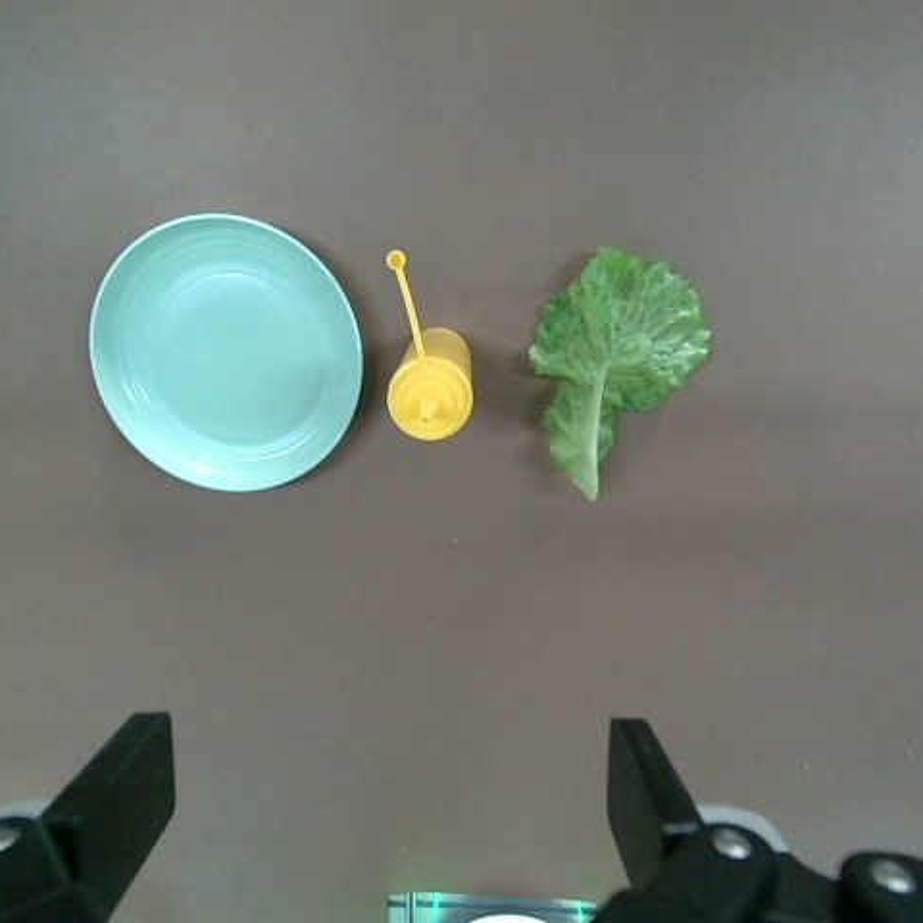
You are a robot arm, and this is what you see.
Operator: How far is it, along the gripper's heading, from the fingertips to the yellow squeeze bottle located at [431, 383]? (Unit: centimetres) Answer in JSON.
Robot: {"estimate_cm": 25.1}
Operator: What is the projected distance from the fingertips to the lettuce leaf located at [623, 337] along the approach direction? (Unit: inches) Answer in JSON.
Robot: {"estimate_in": 14.6}
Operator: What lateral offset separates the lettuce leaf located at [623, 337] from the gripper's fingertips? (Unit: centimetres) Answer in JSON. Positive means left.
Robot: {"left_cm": -13.8}
